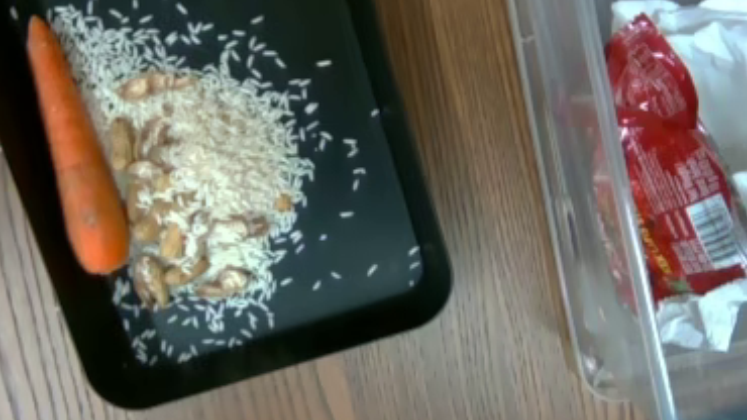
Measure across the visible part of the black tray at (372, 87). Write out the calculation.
Physical span ≈ 19.4 cm
Edge pixels: (7, 155), (381, 44)
Span in pixels = sqrt((381 - 7)^2 + (155 - 44)^2) = 390 px
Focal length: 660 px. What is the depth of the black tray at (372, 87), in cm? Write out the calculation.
Depth = focal length * physical span / span in pixels = 660 * 19.4 / 390 = 32.8 cm
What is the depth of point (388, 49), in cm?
34.4
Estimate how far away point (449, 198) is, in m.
0.355
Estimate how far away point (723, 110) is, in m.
0.305
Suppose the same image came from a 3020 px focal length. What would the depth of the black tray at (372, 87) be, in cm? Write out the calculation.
Depth = focal length * physical span / span in pixels = 3020 * 19.4 / 390 = 150.2 cm
